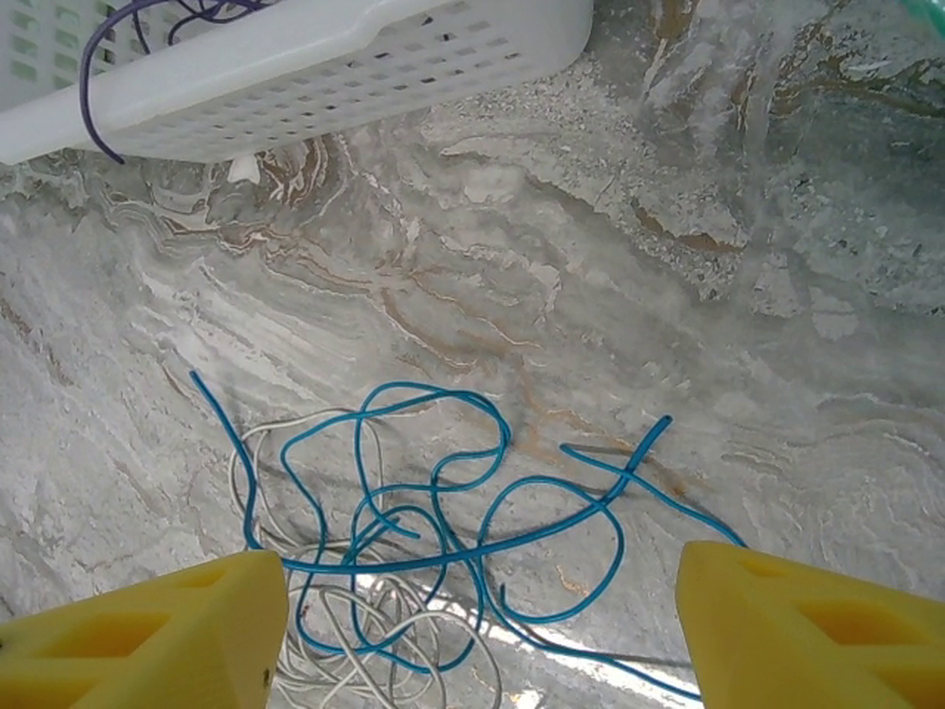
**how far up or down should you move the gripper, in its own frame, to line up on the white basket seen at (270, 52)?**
7.9 centimetres up.

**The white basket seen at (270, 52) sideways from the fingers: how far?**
4.7 centimetres left.

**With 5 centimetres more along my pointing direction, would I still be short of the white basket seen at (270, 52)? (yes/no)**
Yes.

